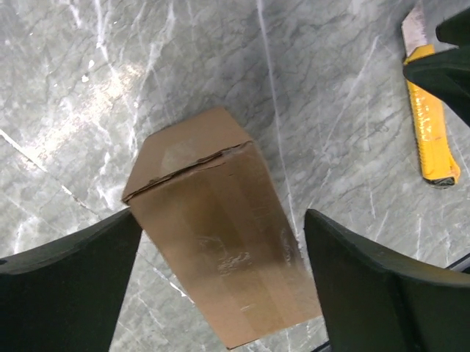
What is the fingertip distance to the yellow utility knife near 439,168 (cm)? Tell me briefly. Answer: About 20.8 cm straight-line.
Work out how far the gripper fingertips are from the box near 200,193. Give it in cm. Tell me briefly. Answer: Around 3.3 cm to the box near 200,193.
